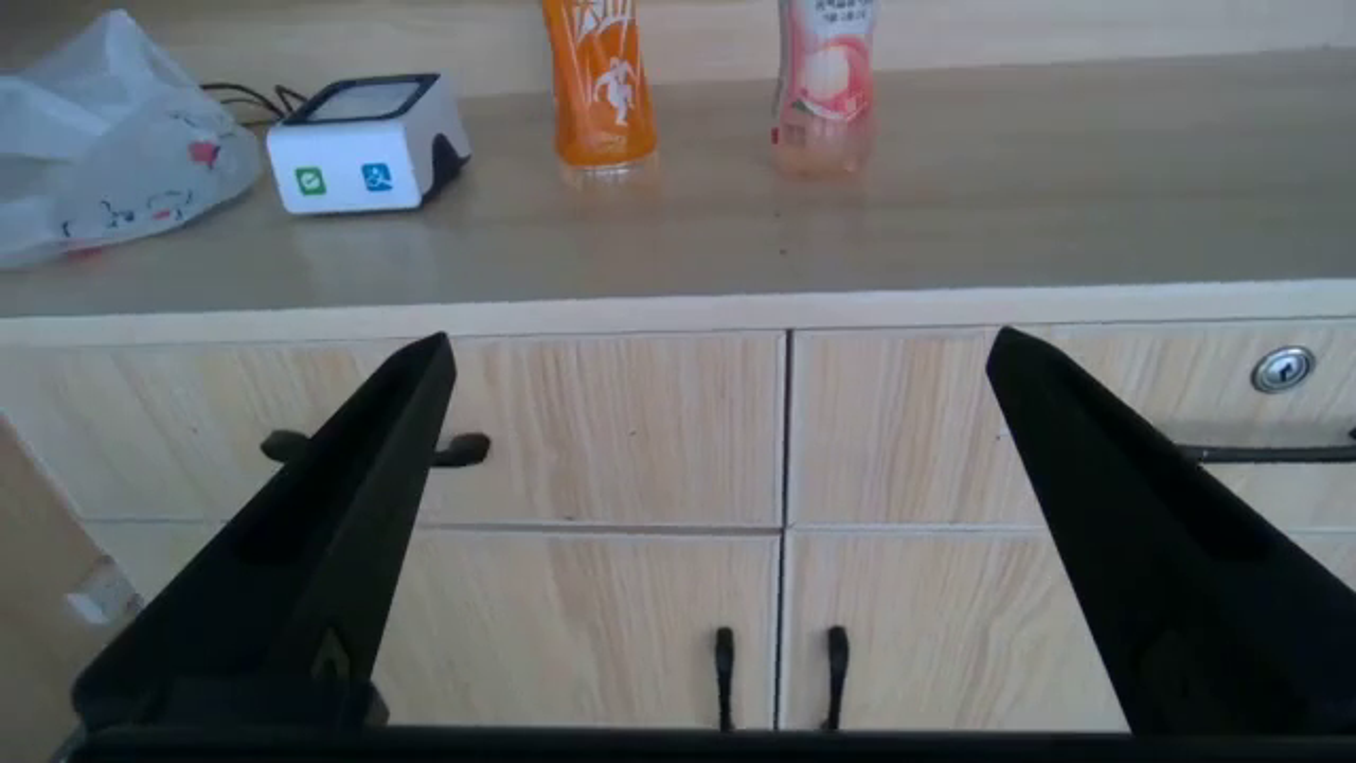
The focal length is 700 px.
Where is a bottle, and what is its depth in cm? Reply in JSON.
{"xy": [827, 119], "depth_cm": 41.9}
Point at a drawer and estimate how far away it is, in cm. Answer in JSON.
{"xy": [905, 458], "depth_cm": 36.2}
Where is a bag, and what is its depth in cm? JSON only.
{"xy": [130, 151], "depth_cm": 44.5}
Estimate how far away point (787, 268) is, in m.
0.323
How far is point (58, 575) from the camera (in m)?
1.220
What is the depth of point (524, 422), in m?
0.369
